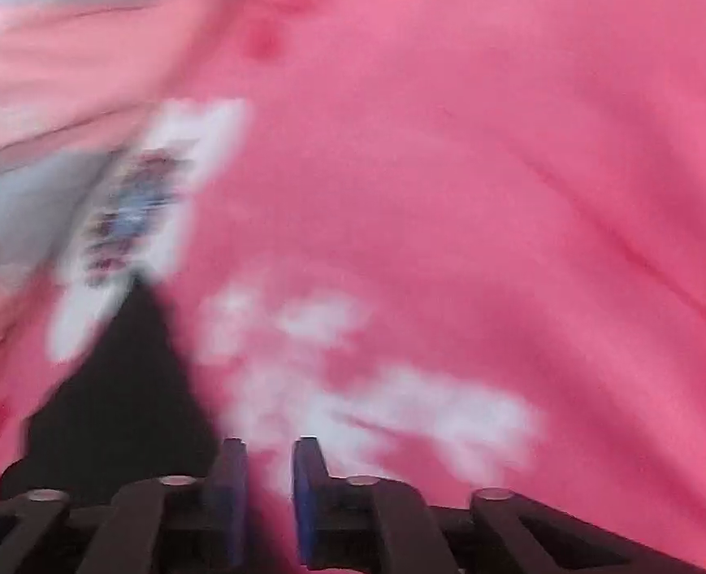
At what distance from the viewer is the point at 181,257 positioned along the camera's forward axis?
1.155ft

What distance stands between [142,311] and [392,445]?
0.210 metres

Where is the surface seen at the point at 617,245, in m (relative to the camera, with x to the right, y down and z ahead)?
(0.079, -0.012, 0.168)

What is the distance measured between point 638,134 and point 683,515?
116 mm

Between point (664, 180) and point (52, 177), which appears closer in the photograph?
point (664, 180)

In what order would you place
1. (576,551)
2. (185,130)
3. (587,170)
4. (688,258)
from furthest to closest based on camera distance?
(185,130)
(587,170)
(688,258)
(576,551)

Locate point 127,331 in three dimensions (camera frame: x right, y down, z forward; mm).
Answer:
(-133, 26, 342)

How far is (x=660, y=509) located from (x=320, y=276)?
0.163 metres

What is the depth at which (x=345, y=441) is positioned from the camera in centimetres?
19.9

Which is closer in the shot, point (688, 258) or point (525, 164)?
point (688, 258)

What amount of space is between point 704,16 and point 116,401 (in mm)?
329

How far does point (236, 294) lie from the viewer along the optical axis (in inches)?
11.27

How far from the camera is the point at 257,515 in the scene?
0.205 m

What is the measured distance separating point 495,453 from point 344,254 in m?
0.112

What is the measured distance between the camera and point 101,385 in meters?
0.329

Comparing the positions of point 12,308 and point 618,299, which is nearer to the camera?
point 618,299

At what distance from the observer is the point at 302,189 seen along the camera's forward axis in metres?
0.291

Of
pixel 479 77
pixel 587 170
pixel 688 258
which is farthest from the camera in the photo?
pixel 479 77

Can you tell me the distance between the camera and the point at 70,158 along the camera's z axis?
0.456m

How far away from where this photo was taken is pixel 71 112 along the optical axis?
0.444m

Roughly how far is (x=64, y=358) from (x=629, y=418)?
0.402 meters

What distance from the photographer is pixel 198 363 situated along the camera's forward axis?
0.280 meters

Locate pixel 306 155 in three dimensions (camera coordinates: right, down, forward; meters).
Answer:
(-0.023, -0.067, 0.305)
